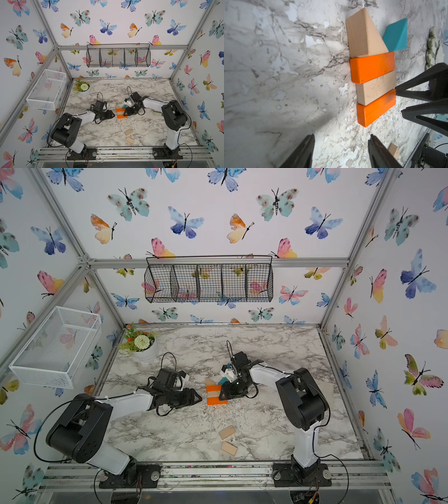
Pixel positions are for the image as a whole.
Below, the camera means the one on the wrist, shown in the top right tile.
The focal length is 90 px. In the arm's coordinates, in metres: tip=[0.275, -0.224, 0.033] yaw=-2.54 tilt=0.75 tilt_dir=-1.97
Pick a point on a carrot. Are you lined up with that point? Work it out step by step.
Carrot: at (375, 66)
Going straight down, the gripper lands at: (329, 129)
Offset right in the image ≈ 0.058 m
Offset up in the image ≈ 0.070 m
Image right, in the arm's axes = (cos(yaw), sin(yaw)) = (cos(-2.54), sin(-2.54)) = (-0.824, -0.566)
Image up, in the arm's axes = (-sin(yaw), cos(yaw)) = (0.566, -0.824)
Move = offset right * image right + offset up * image up = 0.058 * (-0.824, -0.566) + 0.070 * (0.566, -0.824) = (-0.008, -0.091) m
Target = tip + move = (0.275, -0.224) + (-0.008, -0.091) = (0.267, -0.315) m
Distance to move = sqrt((-0.008)^2 + (-0.091)^2) = 0.091 m
Lined up (within 0.02 m)? 0.091 >= 0.02, so no
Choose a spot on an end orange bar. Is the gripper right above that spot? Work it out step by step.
End orange bar: at (376, 107)
Going straight down, the gripper lands at: (329, 129)
Offset right in the image ≈ 0.070 m
Offset up in the image ≈ 0.015 m
Image right, in the arm's axes = (cos(yaw), sin(yaw)) = (cos(-2.54), sin(-2.54)) = (-0.824, -0.566)
Image up, in the arm's axes = (-sin(yaw), cos(yaw)) = (0.566, -0.824)
Move = offset right * image right + offset up * image up = 0.070 * (-0.824, -0.566) + 0.015 * (0.566, -0.824) = (-0.049, -0.052) m
Target = tip + move = (0.275, -0.224) + (-0.049, -0.052) = (0.226, -0.276) m
Distance to move = sqrt((-0.049)^2 + (-0.052)^2) = 0.071 m
Lined up (within 0.02 m)? 0.071 >= 0.02, so no
